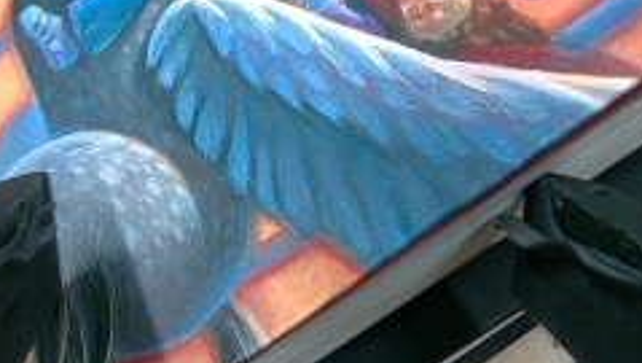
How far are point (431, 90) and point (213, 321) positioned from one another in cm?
5.4

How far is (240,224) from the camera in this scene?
9.9 centimetres

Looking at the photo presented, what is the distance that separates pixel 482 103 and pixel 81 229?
0.073 metres

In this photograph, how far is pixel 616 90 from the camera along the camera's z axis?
0.099 meters

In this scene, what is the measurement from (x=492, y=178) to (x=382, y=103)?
25mm

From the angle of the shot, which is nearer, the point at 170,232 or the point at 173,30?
the point at 170,232

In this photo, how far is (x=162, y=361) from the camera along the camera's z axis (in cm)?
9.0

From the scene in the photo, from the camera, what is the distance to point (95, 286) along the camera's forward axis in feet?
0.290

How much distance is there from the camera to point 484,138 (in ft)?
0.323

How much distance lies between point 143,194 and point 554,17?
79mm

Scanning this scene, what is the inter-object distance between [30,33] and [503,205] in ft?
0.357

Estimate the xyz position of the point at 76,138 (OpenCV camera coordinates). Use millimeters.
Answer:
(-49, -9, 112)

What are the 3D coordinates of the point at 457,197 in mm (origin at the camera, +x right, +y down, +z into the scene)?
(21, 2, 96)

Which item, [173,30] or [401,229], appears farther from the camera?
[173,30]

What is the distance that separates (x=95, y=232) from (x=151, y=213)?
1.1 centimetres

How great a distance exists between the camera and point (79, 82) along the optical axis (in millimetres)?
119

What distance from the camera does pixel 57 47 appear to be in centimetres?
12.5

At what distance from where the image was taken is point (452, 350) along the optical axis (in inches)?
4.74

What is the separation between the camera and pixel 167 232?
100 mm

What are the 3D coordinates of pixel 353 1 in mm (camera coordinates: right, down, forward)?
(6, -36, 118)

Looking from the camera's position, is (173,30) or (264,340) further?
(173,30)
